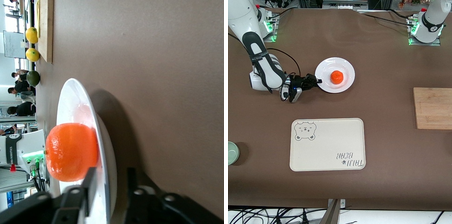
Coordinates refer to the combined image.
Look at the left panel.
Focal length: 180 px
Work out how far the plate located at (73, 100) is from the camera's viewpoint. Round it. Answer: 25 centimetres
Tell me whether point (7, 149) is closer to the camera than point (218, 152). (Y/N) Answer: N
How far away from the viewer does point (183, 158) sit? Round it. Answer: 11 centimetres
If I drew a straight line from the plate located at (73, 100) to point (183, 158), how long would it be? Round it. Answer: 18 centimetres
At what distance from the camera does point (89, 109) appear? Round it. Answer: 22 centimetres
